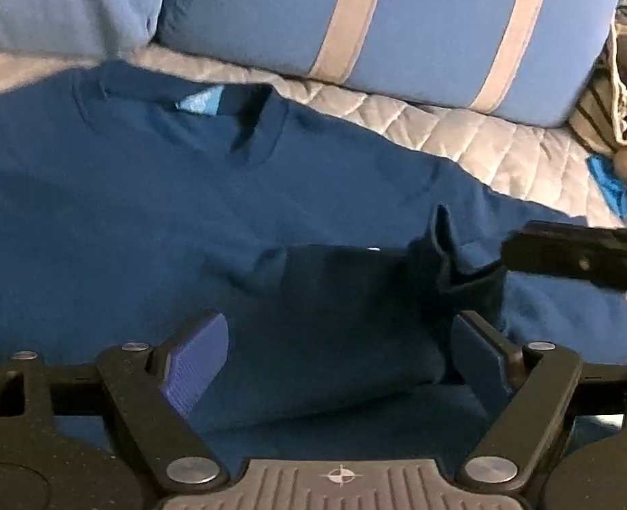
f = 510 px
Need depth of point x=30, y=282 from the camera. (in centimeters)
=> Roughly 27.2 cm.
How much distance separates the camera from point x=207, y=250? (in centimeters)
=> I'd say 33.9 cm.
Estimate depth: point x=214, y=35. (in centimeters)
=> Point x=214, y=35 sits about 47.7 cm away.
